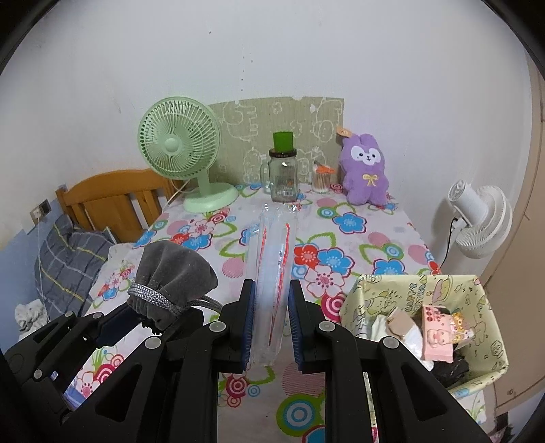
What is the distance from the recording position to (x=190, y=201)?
582 millimetres

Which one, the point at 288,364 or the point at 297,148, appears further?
the point at 297,148

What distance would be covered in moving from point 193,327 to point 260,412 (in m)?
0.17

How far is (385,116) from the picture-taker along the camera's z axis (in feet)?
1.65

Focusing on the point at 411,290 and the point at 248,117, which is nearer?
the point at 411,290

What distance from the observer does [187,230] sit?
493 millimetres

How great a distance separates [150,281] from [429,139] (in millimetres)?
812

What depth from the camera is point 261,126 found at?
581 millimetres

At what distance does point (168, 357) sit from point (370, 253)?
15.51 inches

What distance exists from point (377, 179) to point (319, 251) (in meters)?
0.28

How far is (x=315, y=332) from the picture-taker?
0.08 metres

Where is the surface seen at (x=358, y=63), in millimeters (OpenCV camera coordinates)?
(255, -496, 420)

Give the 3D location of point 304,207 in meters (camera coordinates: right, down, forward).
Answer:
(0.087, -0.068, 0.537)

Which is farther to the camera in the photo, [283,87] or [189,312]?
[283,87]

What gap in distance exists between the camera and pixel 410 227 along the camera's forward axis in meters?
0.44

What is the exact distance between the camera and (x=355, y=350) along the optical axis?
0.06m

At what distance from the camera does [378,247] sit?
391mm
